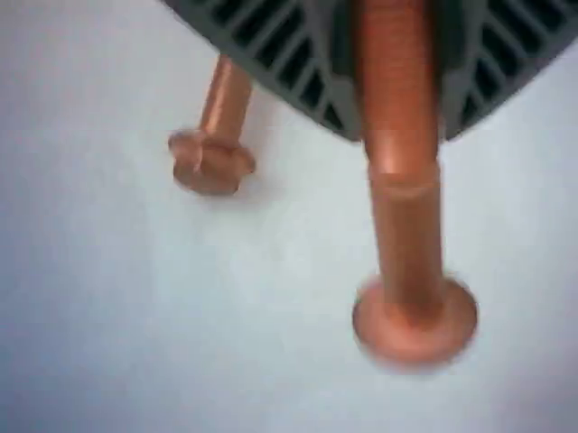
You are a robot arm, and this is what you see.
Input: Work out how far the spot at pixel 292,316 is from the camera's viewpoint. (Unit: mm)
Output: 226 mm.
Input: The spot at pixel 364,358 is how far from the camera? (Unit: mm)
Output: 232 mm.
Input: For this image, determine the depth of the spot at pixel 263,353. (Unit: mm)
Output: 234 mm.
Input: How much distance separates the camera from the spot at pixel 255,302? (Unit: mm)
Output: 224 mm.
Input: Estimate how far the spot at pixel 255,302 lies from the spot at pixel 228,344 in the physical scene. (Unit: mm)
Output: 31 mm.
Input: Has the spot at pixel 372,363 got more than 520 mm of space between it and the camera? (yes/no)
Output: No.
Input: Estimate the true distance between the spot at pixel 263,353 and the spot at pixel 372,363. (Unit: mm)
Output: 62 mm.
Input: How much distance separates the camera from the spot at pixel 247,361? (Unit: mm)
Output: 236 mm.
